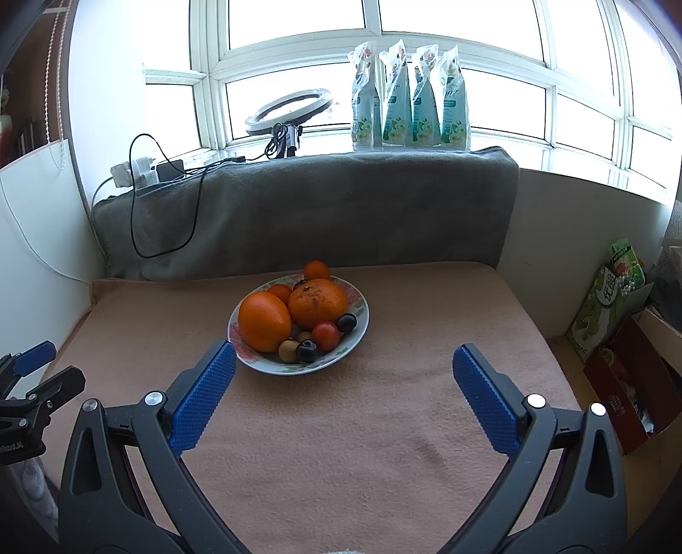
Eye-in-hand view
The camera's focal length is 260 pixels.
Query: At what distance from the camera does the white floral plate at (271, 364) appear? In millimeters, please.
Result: 268 millimeters
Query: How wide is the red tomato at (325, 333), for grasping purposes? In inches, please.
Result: 1.1 inches
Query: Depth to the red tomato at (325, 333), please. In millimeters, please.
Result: 277 millimeters
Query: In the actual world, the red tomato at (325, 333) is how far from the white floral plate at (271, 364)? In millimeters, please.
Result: 70 millimeters
